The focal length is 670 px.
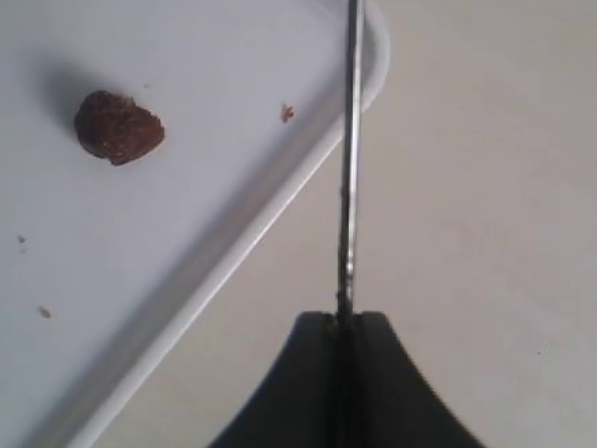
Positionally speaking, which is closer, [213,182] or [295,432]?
[295,432]

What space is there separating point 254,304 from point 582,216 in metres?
0.137

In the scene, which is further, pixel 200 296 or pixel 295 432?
pixel 200 296

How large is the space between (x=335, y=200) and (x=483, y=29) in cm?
9.4

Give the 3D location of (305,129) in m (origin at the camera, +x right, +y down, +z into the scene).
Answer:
(0.003, -0.038, 0.265)

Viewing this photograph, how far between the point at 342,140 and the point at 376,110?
1.9 centimetres

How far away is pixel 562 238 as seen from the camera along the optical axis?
0.267 metres

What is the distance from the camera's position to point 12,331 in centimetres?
26.3

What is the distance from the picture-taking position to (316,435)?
80mm

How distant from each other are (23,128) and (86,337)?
0.083m

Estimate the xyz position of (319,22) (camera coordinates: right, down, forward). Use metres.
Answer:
(0.008, -0.082, 0.266)

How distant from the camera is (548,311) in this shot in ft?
0.873

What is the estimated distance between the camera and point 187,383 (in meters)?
0.264

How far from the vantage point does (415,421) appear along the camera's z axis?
0.270 ft

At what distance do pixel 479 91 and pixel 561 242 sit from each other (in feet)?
0.228

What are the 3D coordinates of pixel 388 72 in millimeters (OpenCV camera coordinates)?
(37, -62, 267)

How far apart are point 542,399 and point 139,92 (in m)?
0.199

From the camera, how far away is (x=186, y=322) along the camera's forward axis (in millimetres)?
261

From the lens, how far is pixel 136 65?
0.867 ft

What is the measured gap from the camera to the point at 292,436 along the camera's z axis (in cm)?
7.9

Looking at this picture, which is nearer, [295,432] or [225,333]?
[295,432]
